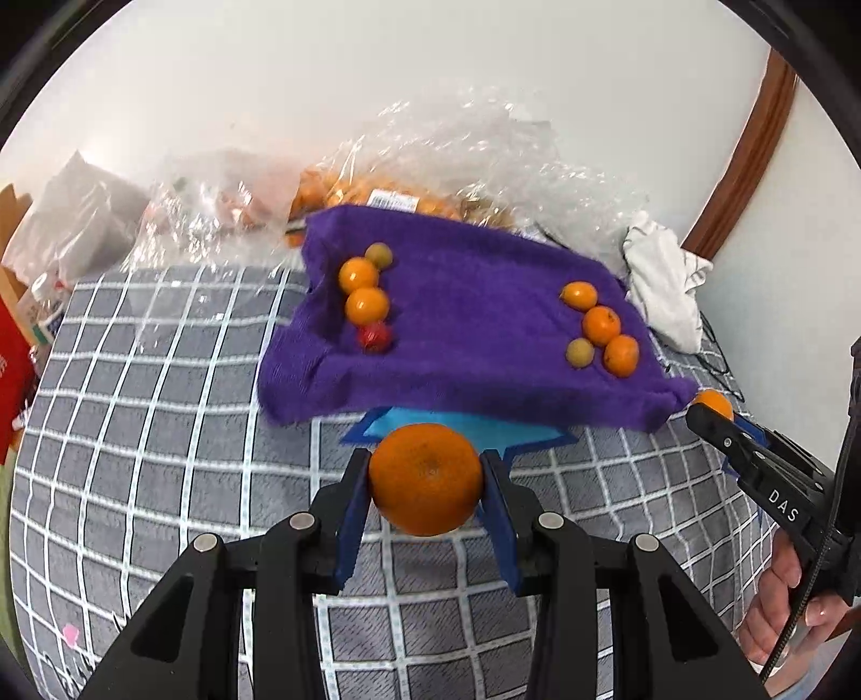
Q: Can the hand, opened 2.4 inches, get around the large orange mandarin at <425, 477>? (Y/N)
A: Y
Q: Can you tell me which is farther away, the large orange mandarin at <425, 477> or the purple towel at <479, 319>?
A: The purple towel
